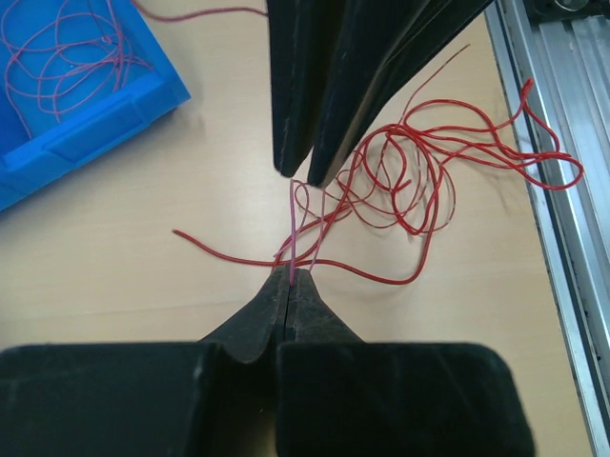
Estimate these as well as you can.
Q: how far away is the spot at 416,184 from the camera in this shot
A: Around 30.8 cm.
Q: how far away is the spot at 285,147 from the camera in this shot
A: Around 9.7 cm.
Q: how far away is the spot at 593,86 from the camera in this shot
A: Around 32.5 cm.
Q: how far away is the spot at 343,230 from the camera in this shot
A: Around 30.1 cm.
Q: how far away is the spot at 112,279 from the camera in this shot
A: Around 29.7 cm.
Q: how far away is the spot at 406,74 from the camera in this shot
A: Around 9.8 cm.
